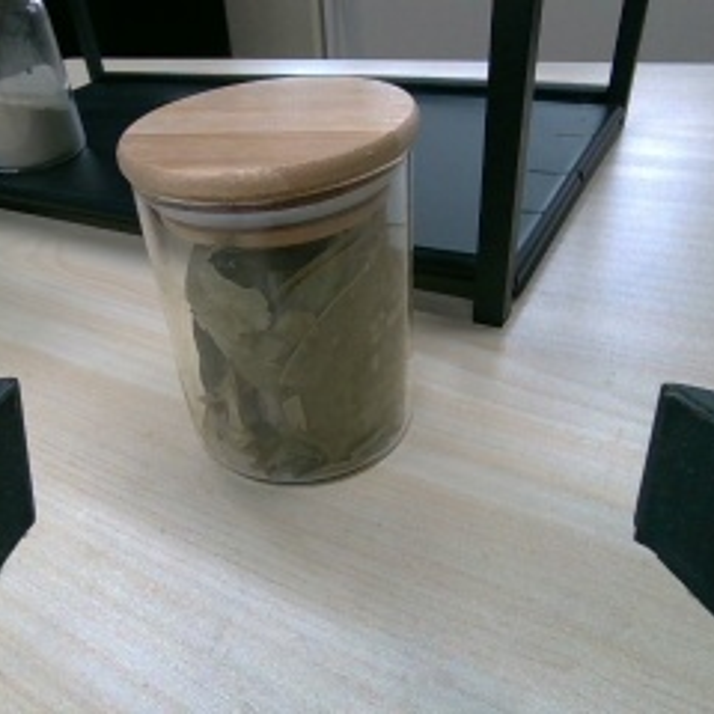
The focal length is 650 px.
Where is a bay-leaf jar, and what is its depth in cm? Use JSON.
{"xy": [281, 281], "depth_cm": 13.9}
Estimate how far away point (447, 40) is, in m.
1.722
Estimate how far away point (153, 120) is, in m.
0.160
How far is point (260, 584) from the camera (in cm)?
15.2
